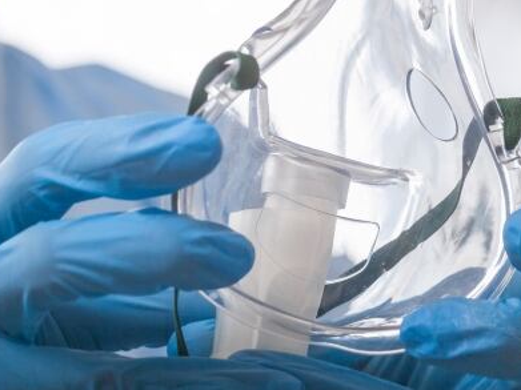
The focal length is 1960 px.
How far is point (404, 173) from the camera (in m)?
0.520
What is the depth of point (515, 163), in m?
0.518
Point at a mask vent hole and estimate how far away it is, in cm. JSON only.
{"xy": [431, 107], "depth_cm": 51.9}
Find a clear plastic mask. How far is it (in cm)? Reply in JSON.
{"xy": [363, 137], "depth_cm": 51.6}
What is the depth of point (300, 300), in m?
0.498
